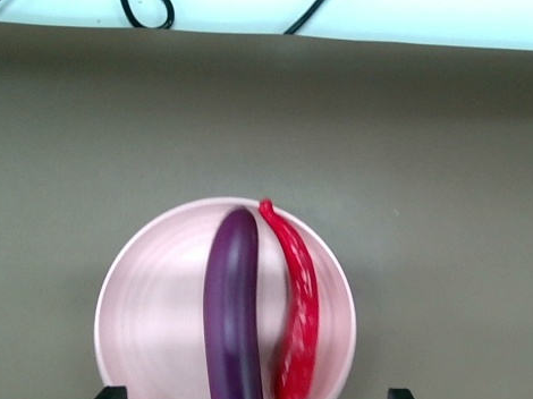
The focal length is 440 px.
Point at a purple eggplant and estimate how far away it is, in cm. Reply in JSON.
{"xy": [231, 271], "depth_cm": 32.6}
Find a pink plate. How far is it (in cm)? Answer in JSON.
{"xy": [149, 319], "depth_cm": 35.1}
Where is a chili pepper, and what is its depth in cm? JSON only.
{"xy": [295, 364], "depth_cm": 33.1}
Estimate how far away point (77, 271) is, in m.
0.35
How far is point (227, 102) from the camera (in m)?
0.37
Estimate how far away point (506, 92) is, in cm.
38.6
